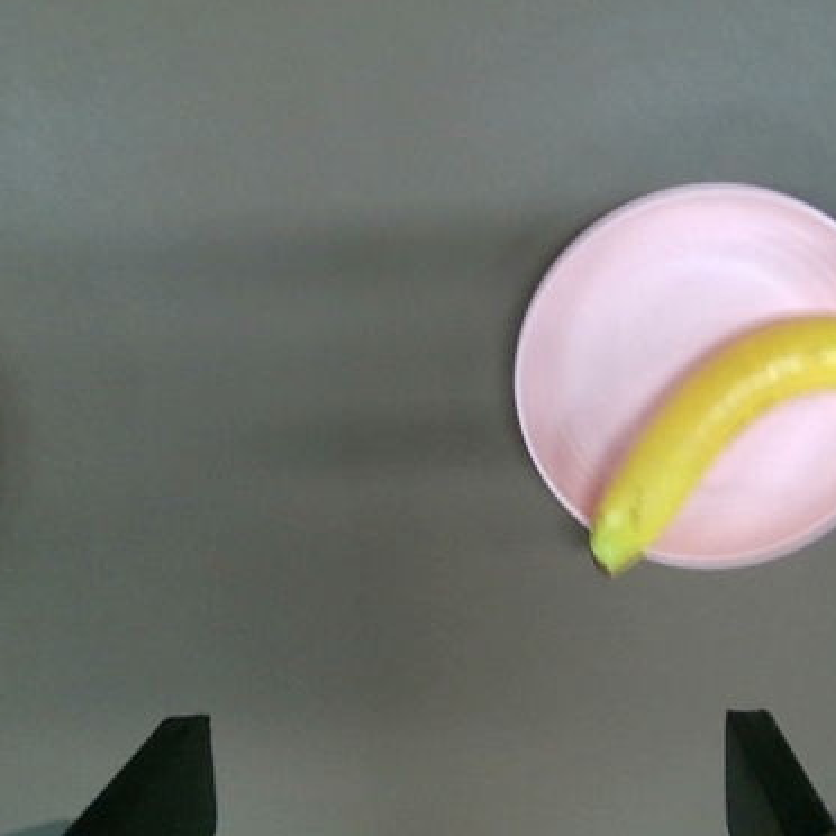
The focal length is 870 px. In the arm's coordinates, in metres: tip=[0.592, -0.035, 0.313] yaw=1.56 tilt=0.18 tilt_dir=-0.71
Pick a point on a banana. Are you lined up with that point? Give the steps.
Banana: at (798, 356)
Where the gripper would land: (568, 378)
Offset right in the picture ≈ 0.112 m
Offset up in the picture ≈ 0.019 m
Picture right, in the arm's axes = (cos(yaw), sin(yaw)) = (cos(1.56), sin(1.56)) = (0.011, 1.000)
Picture up, in the arm's axes = (-sin(yaw), cos(yaw)) = (-1.000, 0.011)
Move = offset right * picture right + offset up * picture up = 0.112 * (0.011, 1.000) + 0.019 * (-1.000, 0.011) = (-0.018, 0.112) m
Goal = tip + move = (0.592, -0.035) + (-0.018, 0.112) = (0.574, 0.077) m
Length of the move = sqrt((-0.018)^2 + 0.112^2) = 0.113 m
Lined up (within 0.02 m)? 0.113 >= 0.02, so no
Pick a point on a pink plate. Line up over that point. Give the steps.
Pink plate: at (688, 266)
Where the gripper would land: (568, 378)
Offset right in the picture ≈ 0.061 m
Offset up in the picture ≈ 0.059 m
Picture right, in the arm's axes = (cos(yaw), sin(yaw)) = (cos(1.56), sin(1.56)) = (0.011, 1.000)
Picture up, in the arm's axes = (-sin(yaw), cos(yaw)) = (-1.000, 0.011)
Move = offset right * picture right + offset up * picture up = 0.061 * (0.011, 1.000) + 0.059 * (-1.000, 0.011) = (-0.058, 0.062) m
Goal = tip + move = (0.592, -0.035) + (-0.058, 0.062) = (0.534, 0.027) m
Length of the move = sqrt((-0.058)^2 + 0.062^2) = 0.085 m
Lined up already (within 0.02 m)? 0.085 >= 0.02, so no
